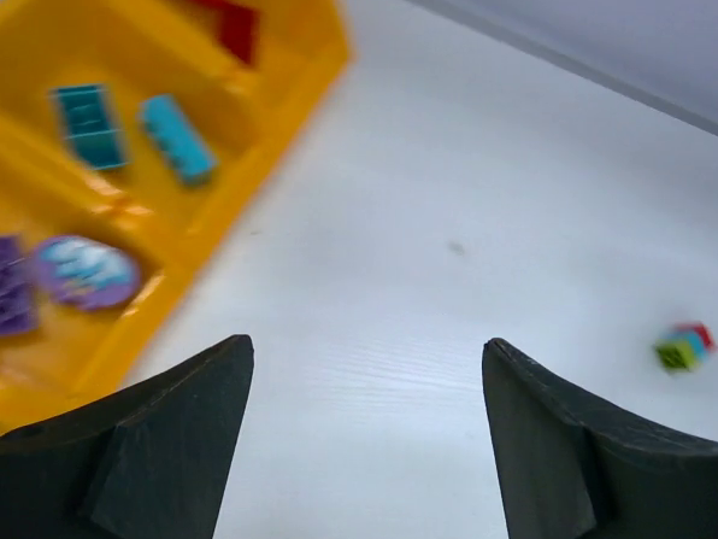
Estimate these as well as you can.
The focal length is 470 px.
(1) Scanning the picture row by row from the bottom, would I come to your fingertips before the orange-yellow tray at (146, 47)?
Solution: yes
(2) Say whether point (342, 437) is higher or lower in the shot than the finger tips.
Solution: lower
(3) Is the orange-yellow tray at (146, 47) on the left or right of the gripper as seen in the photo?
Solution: left
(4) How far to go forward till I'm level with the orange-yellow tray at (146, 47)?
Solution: about 250 millimeters
